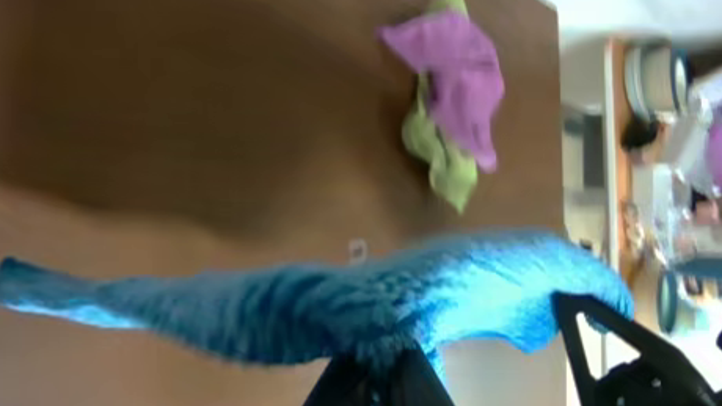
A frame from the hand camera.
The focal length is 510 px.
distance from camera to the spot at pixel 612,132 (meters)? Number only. 1.193
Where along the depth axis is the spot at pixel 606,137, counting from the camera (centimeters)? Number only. 118.6
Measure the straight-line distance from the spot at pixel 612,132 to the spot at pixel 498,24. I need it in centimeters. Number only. 57.2
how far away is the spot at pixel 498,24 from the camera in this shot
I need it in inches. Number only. 31.0
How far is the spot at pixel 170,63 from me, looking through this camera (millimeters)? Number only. 398
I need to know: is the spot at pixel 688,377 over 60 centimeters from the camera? no
